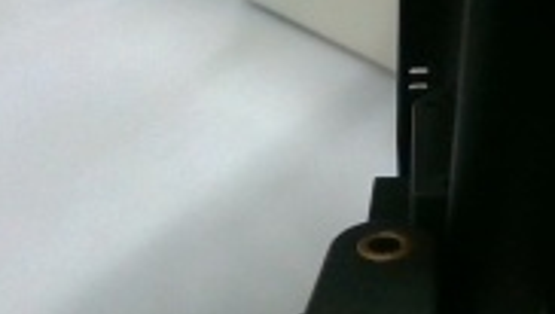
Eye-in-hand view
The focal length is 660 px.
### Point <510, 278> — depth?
7 cm

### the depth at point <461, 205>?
7 cm

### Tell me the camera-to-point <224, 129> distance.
34 cm

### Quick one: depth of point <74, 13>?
41 cm

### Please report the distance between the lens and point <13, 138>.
34 cm

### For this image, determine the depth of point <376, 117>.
34 cm

